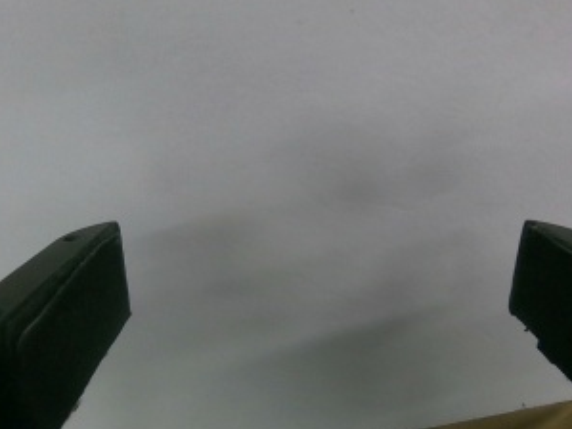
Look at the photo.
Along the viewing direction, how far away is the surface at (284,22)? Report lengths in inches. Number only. 5.0
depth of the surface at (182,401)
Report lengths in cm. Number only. 15.1
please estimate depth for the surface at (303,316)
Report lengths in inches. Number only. 5.7
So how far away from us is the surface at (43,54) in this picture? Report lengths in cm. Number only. 12.3
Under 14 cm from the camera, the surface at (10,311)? Yes
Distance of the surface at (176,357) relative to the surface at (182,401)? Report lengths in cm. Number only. 1.8
